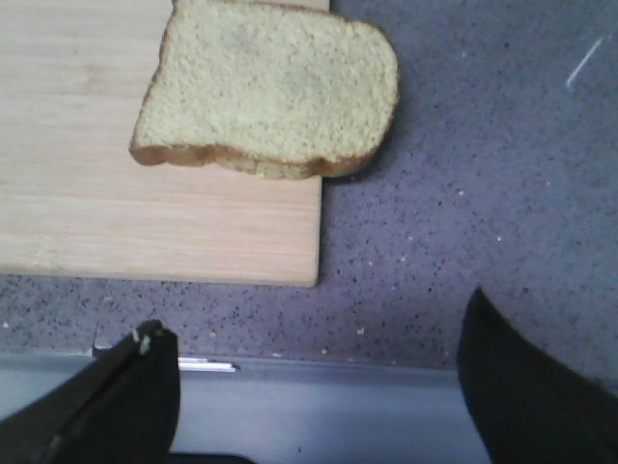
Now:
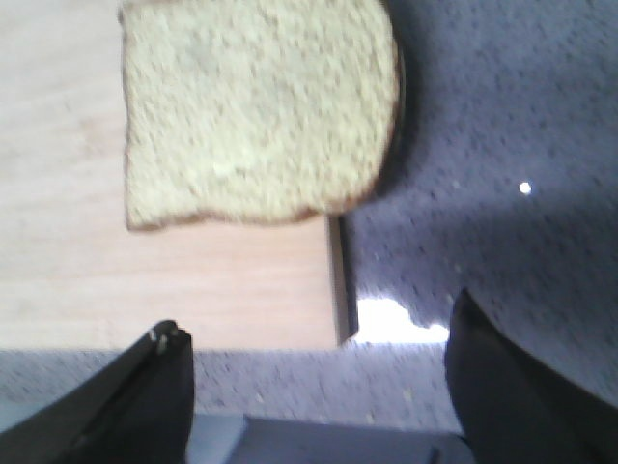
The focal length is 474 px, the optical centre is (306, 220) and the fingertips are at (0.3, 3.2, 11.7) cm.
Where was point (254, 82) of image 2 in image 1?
[288, 68]
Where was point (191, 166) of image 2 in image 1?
[216, 111]
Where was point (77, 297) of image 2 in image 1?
[24, 213]
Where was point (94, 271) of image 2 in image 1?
[57, 190]
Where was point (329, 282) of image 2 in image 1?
[316, 227]
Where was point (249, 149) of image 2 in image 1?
[275, 109]
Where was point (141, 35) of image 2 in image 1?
[190, 14]
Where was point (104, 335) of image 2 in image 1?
[46, 253]
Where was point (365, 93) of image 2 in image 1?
[375, 94]
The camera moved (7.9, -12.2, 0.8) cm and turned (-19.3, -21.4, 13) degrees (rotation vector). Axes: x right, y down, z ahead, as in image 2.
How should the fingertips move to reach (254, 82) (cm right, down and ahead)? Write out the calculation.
In image 1: (288, 68)
Lens distortion: small
Without the rotation = (288, 68) rotated by (19.3, 21.4, -13) degrees = (421, -164)
Disparity in y = -164 − 82 = -246 px
Pixels from centre = -164 − 220 = -384 px
Depth = (focal length × move down − pixels from centre × move ahead) / disparity = (474 × (-12.2) − (-384) × 0.8) / (-246) = (-5782.8 − (-307.2)) / (-246) = -5475.6 / (-246) = 22.3 cm
Right of the camera = (x − centre x) × depth / focal length = (254 − 306) × 22.3 / 474 = -2.4 cm
Down from the camera = (y − centre y) × depth / focal length = (82 − 220) × 22.3 / 474 = -6.5 cm
Offset = (right, down, depth) − fingertips = (-2.4, -6.5, 22.3) − (0.3, 3.2, 11.7) = (-2.7, -9.7, 10.6) cm
Between the fingers? no
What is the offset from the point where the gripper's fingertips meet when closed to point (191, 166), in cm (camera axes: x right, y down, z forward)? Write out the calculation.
In image 1: (216, 111)
Lens distortion: small
Without the rotation = (216, 111) rotated by (19.3, 21.4, -13) degrees = (350, -70)
Disparity in y = -70 − 166 = -236 px
Pixels from centre = -70 − 220 = -290 px
Depth = (focal length × move down − pixels from centre × move ahead) / disparity = (474 × (-12.2) − (-290) × 0.8) / (-236) = (-5782.8 − (-232)) / (-236) = -5550.8 / (-236) = 23.5 cm
Right of the camera = (x − centre x) × depth / focal length = (191 − 306) × 23.5 / 474 = -5.7 cm
Down from the camera = (y − centre y) × depth / focal length = (166 − 220) × 23.5 / 474 = -2.7 cm
Offset = (right, down, depth) − fingertips = (-5.7, -2.7, 23.5) − (0.3, 3.2, 11.7) = (-6.0, -5.9, 11.8) cm
Between the fingers? no
